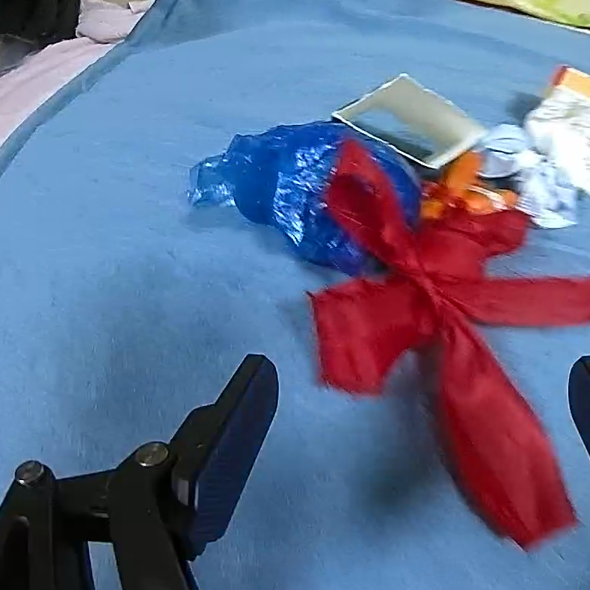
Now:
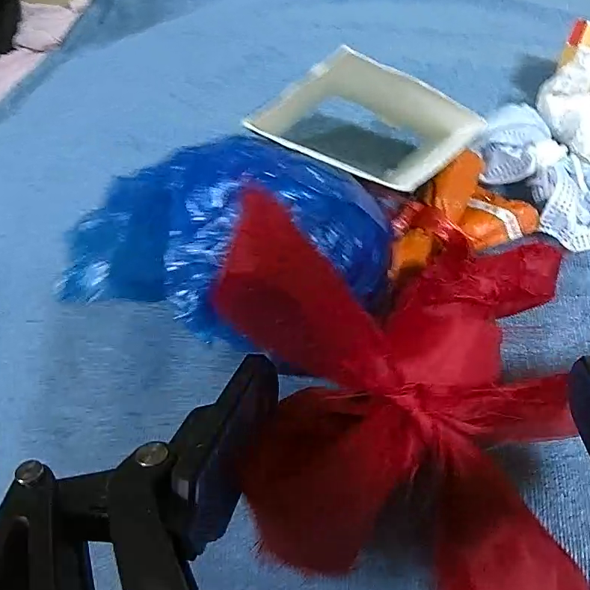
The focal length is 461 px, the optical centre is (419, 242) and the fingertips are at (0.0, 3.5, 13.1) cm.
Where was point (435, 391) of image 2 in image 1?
[443, 277]
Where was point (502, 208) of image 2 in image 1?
[492, 192]
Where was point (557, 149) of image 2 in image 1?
[535, 156]
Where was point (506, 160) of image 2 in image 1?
[497, 162]
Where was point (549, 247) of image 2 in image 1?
[524, 217]
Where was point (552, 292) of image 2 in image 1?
[525, 245]
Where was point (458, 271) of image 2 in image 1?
[461, 220]
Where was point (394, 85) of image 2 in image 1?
[427, 103]
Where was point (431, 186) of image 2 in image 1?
[444, 172]
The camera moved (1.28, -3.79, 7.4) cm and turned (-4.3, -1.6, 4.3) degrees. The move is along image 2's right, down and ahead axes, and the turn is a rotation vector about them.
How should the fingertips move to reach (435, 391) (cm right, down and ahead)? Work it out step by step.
In image 1: (443, 277)
Lens distortion: small
Without the rotation = (443, 277) rotated by (4.3, 1.6, -4.3) degrees = (457, 240)
Parallax in y = 240 - 391 = -151 px
Pixels from centre = 240 - 242 = -2 px
Depth = (focal length × move down - pixels from centre × move ahead) / parallax = (461 × (-3.79) - (-2) × 7.4) / (-151) = (-1747.19 - (-14.8)) / (-151) = -1732.39 / (-151) = 11.5 cm
Right of the camera = (x - centre x) × depth / focal length = (435 - 419) × 11.5 / 461 = 0.4 cm
Down from the camera = (y - centre y) × depth / focal length = (391 - 242) × 11.5 / 461 = 3.7 cm
From the fingertips = (right, down, depth) - fingertips = (0.4, 3.7, 11.5) - (0.0, 3.5, 13.1) = (0.4, 0.2, -1.6) cm
Between the fingers? yes
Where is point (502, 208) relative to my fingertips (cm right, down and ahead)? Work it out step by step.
In image 1: (492, 192)
Lens distortion: small
Without the rotation = (492, 192) rotated by (4.3, 1.6, -4.3) degrees = (501, 150)
Parallax in y = 150 - 208 = -58 px
Pixels from centre = 150 - 242 = -92 px
Depth = (focal length × move down - pixels from centre × move ahead) / parallax = (461 × (-3.79) - (-92) × 7.4) / (-58) = (-1747.19 - (-680.8)) / (-58) = -1066.39 / (-58) = 18.4 cm
Right of the camera = (x - centre x) × depth / focal length = (502 - 419) × 18.4 / 461 = 3.3 cm
Down from the camera = (y - centre y) × depth / focal length = (208 - 242) × 18.4 / 461 = -1.4 cm
From the fingertips = (right, down, depth) - fingertips = (3.3, -1.4, 18.4) - (0.0, 3.5, 13.1) = (3.3, -4.9, 5.3) cm
Between the fingers? no
